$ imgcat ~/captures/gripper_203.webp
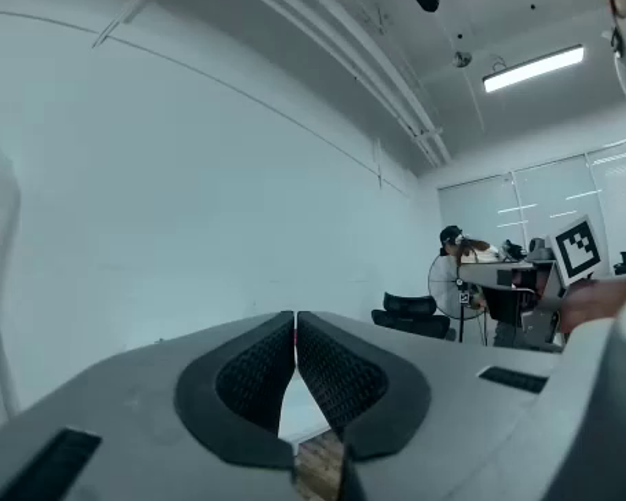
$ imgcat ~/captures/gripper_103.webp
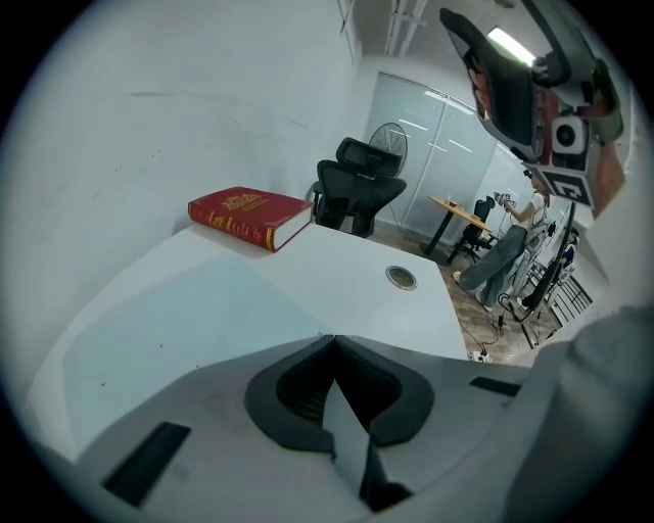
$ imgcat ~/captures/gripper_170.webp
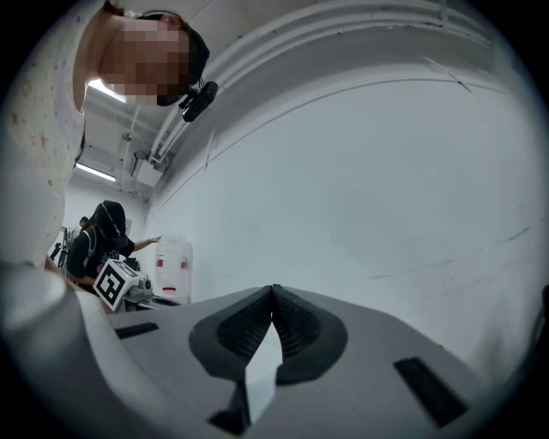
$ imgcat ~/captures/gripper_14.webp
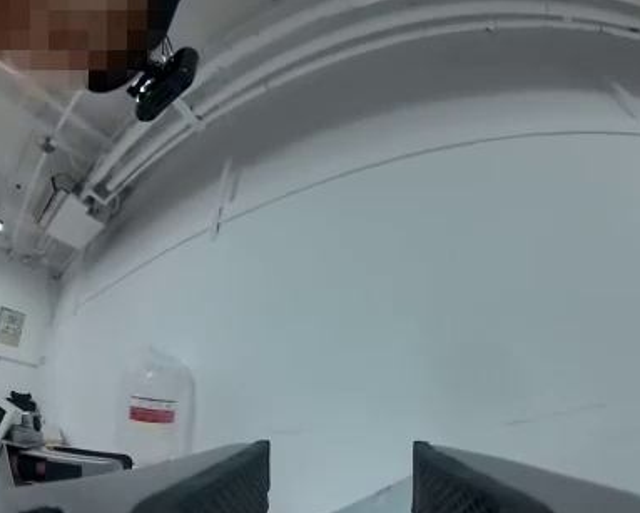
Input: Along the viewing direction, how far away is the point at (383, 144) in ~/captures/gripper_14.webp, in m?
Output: 1.20 metres
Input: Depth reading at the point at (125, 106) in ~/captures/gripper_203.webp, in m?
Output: 0.55 metres
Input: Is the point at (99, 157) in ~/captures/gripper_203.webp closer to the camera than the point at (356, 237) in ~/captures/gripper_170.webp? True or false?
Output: False
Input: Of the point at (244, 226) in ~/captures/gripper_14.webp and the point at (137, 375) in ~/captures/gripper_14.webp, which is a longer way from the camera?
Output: The point at (244, 226) in ~/captures/gripper_14.webp
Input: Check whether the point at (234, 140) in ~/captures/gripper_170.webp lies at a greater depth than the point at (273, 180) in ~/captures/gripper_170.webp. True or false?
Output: True
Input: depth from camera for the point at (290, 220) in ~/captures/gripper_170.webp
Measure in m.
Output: 0.58 metres
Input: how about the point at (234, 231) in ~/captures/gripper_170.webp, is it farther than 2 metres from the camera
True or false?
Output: False
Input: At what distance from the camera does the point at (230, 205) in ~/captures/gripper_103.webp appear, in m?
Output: 0.30 metres
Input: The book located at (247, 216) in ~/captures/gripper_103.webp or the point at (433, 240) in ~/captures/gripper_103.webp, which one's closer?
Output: The book located at (247, 216) in ~/captures/gripper_103.webp
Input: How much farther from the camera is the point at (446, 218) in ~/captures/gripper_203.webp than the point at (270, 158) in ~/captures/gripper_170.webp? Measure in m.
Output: 2.10 metres
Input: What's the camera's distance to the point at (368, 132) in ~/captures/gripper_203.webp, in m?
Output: 2.09 metres
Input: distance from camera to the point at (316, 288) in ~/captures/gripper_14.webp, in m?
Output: 0.94 metres
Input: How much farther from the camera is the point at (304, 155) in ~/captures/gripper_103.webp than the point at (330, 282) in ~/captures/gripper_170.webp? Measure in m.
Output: 0.52 metres
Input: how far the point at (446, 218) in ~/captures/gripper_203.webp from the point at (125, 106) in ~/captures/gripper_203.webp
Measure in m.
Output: 3.64 metres
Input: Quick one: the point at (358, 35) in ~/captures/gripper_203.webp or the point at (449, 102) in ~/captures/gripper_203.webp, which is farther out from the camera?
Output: The point at (449, 102) in ~/captures/gripper_203.webp
